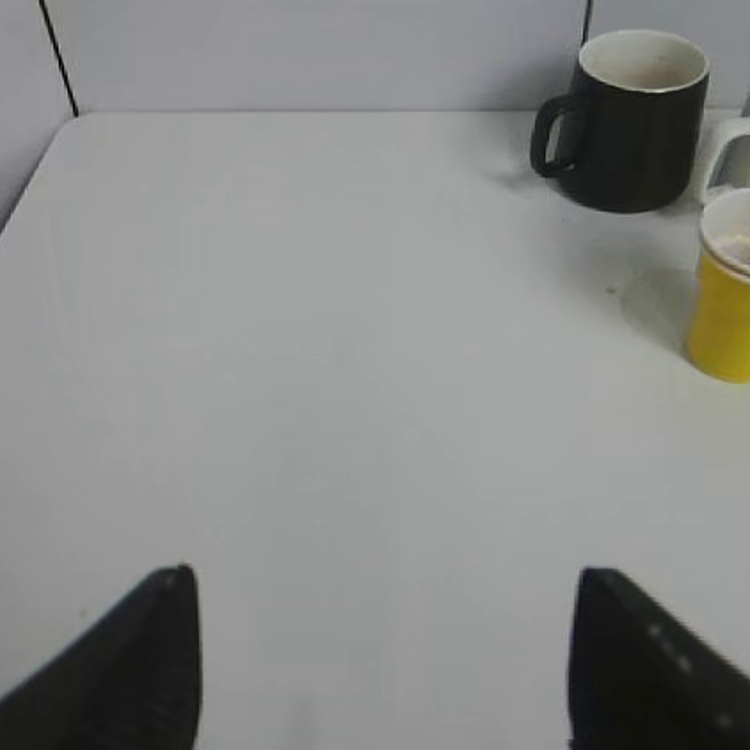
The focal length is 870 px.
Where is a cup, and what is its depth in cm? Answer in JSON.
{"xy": [630, 111], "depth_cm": 53.8}
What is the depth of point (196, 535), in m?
0.414
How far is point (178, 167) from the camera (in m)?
0.637
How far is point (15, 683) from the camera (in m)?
0.366
